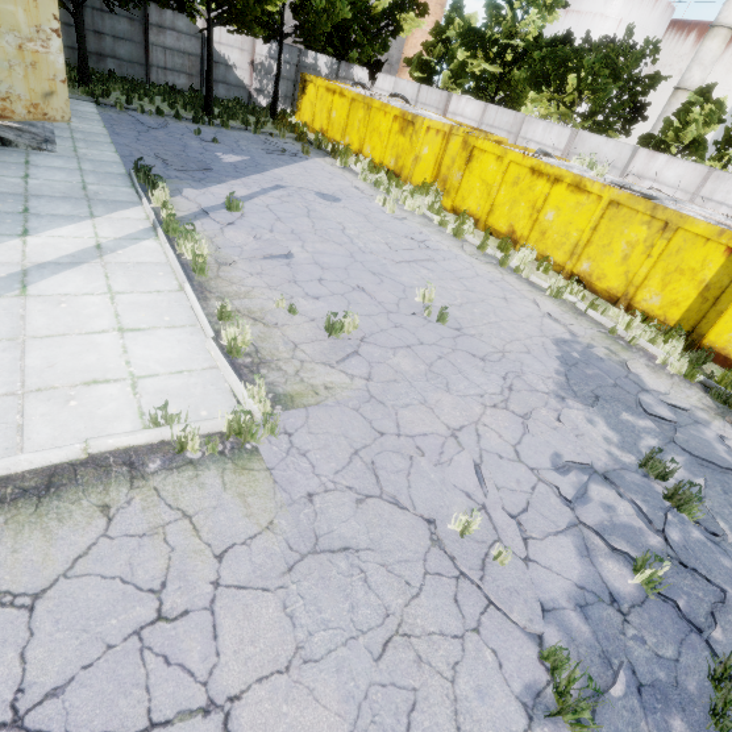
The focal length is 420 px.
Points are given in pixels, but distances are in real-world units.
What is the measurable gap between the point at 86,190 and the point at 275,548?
913 centimetres

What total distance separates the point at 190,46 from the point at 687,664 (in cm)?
3091

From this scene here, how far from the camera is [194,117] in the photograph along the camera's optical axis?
1726 centimetres

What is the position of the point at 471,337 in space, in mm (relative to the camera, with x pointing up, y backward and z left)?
(538, -7829, -1966)

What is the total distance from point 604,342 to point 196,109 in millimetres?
19773

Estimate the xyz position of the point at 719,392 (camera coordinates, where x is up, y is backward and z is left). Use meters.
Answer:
(-0.53, -8.50, -7.08)

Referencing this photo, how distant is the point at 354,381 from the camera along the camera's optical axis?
19.2 ft

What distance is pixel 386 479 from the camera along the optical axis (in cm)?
447

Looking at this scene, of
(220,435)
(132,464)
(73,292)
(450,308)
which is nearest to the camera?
(132,464)

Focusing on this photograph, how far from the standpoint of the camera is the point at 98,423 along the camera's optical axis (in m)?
4.24

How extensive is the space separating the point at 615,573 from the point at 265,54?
30.8 metres

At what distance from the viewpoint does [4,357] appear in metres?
4.61

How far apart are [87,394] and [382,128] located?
17794mm

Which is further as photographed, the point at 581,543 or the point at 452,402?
the point at 452,402

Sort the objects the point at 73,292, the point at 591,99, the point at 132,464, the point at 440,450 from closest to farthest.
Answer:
1. the point at 132,464
2. the point at 440,450
3. the point at 73,292
4. the point at 591,99

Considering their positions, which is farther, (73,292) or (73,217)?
(73,217)

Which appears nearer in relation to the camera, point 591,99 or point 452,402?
point 452,402

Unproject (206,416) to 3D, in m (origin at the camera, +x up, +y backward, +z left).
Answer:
(-0.55, -4.66, 1.77)

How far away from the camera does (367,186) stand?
15805 mm

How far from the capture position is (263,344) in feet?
19.5

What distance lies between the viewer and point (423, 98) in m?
25.6

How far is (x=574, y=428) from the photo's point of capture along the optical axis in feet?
20.4

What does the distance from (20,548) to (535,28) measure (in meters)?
30.6
